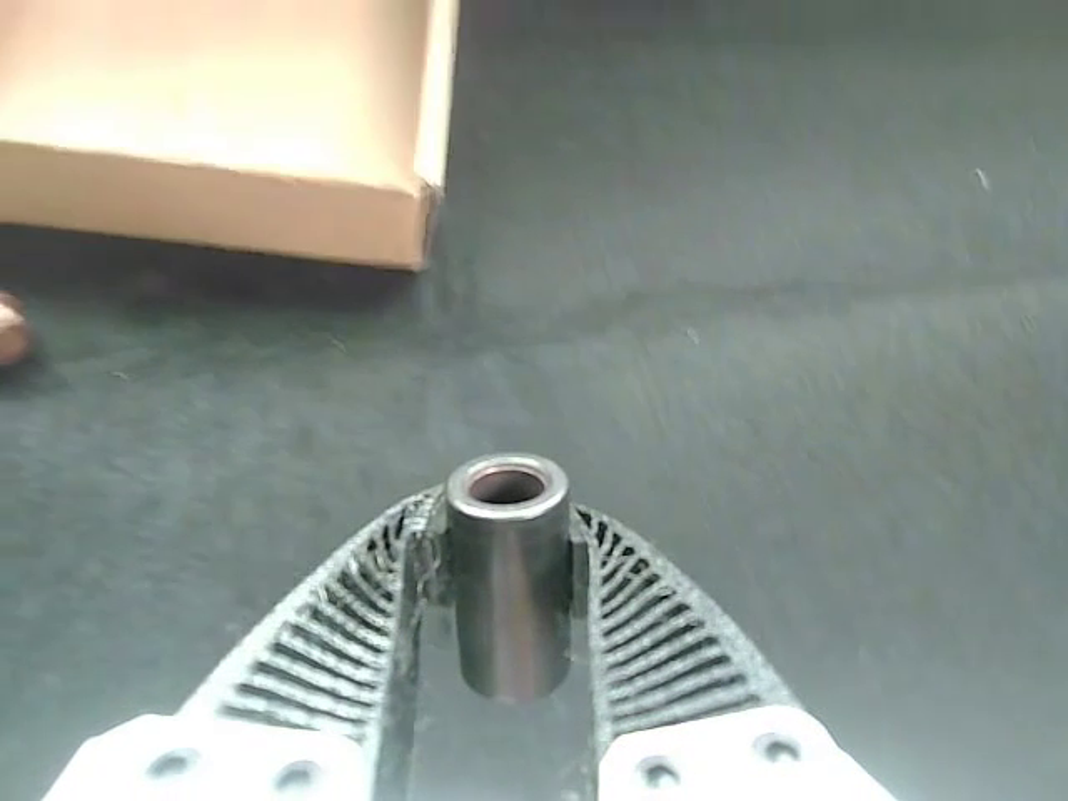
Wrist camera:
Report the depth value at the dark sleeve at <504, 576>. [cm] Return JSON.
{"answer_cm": 11.6}
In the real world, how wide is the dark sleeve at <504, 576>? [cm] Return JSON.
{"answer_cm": 1.9}
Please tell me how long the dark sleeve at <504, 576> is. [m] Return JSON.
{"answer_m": 0.042}
